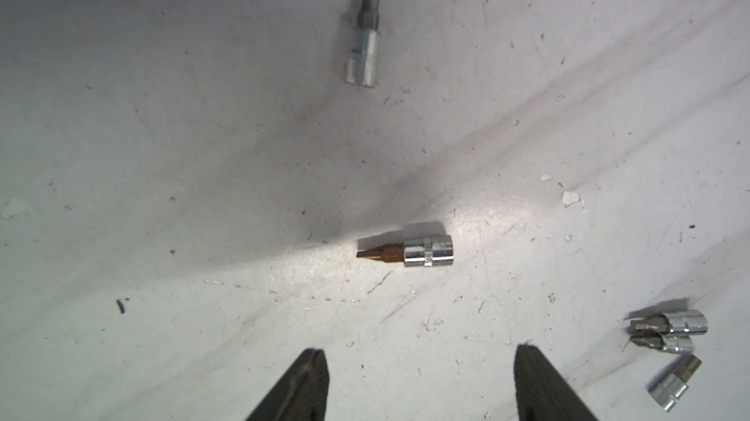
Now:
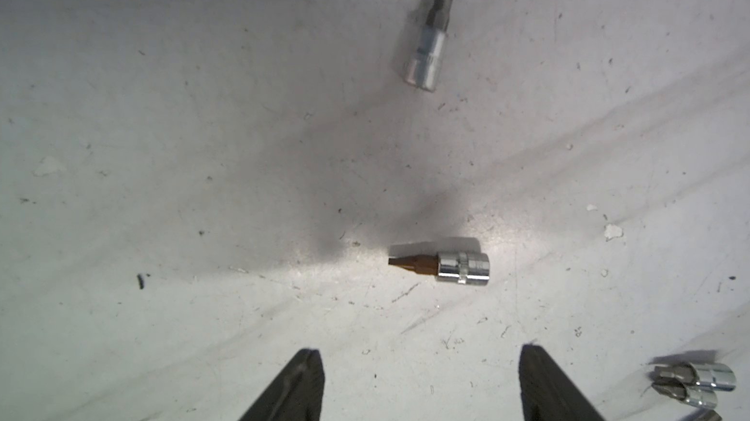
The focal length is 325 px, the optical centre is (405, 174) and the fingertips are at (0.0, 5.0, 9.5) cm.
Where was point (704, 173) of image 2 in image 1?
[649, 131]
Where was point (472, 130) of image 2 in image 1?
[420, 119]
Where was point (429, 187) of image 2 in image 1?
[387, 179]
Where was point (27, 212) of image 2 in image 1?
[0, 254]
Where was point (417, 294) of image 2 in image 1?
[391, 282]
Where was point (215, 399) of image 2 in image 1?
[210, 409]
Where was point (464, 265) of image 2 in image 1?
[428, 248]
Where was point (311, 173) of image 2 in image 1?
[270, 181]
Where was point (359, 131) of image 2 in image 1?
[310, 135]
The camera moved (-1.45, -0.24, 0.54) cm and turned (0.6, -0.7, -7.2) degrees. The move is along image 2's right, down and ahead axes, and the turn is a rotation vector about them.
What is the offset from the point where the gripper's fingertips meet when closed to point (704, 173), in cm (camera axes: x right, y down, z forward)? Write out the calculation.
Match in image 1: (649, 131)
Lens distortion: small
Without the rotation = (649, 131) rotated by (-0.6, 0.7, 7.2) degrees = (658, 165)
Disparity in x = 658 - 704 = -46 px
Pixels from centre = 658 - 405 = 253 px
Depth = (focal length × move right - pixels from centre × move ahead) / disparity = (325 × (-1.45) - 253 × 0.54) / (-46) = (-471.25 - 136.62) / (-46) = -607.87 / (-46) = 13.2 cm
Right of the camera = (x - centre x) × depth / focal length = (704 - 405) × 13.2 / 325 = 12.1 cm
Down from the camera = (y - centre y) × depth / focal length = (173 - 174) × 13.2 / 325 = 0.0 cm
Offset = (right, down, depth) - fingertips = (12.1, 0.0, 13.2) - (0.0, 5.0, 9.5) = (12.1, -5.0, 3.7) cm
Between the fingers? no
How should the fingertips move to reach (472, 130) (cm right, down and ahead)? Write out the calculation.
Match in image 1: (420, 119)
Lens distortion: small
Without the rotation = (420, 119) rotated by (-0.6, 0.7, 7.2) degrees = (431, 125)
Disparity in x = 431 - 472 = -41 px
Pixels from centre = 431 - 405 = 26 px
Depth = (focal length × move right - pixels from centre × move ahead) / disparity = (325 × (-1.45) - 26 × 0.54) / (-41) = (-471.25 - 14.04) / (-41) = -485.29 / (-41) = 11.8 cm
Right of the camera = (x - centre x) × depth / focal length = (472 - 405) × 11.8 / 325 = 2.4 cm
Down from the camera = (y - centre y) × depth / focal length = (130 - 174) × 11.8 / 325 = -1.6 cm
Offset = (right, down, depth) - fingertips = (2.4, -1.6, 11.8) - (0.0, 5.0, 9.5) = (2.4, -6.6, 2.3) cm
Between the fingers? no
